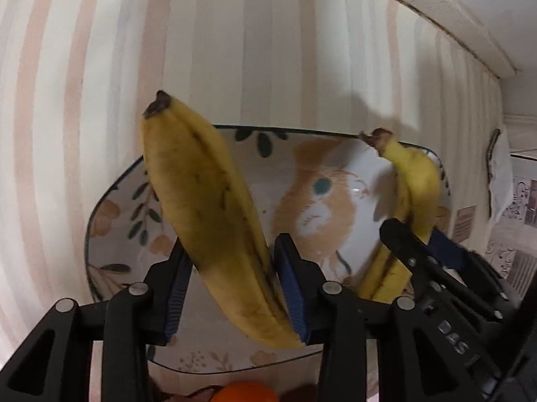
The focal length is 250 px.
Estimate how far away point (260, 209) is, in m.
0.14
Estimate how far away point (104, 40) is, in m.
0.12
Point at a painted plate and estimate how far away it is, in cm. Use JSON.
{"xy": [322, 189], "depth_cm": 14.9}
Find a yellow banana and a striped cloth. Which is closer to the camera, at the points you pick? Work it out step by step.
Yellow banana: pixel (198, 183), depth ≈ 8.5 cm
Striped cloth: pixel (25, 84), depth ≈ 10.7 cm
Comparison: 8.5 < 10.7
Closer: yellow banana
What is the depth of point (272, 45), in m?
0.14
